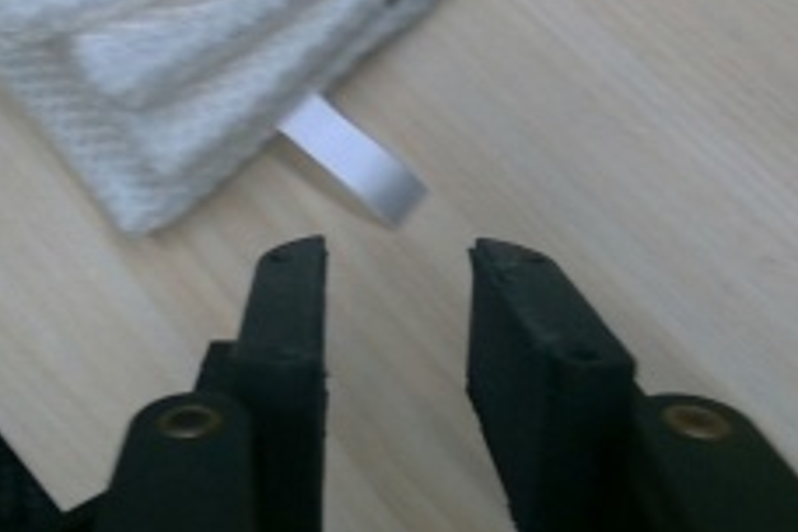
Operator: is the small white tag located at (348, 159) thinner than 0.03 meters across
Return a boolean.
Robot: true
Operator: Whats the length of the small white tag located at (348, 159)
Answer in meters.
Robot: ~0.031 meters
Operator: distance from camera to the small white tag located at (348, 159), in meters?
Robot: ~0.152 meters
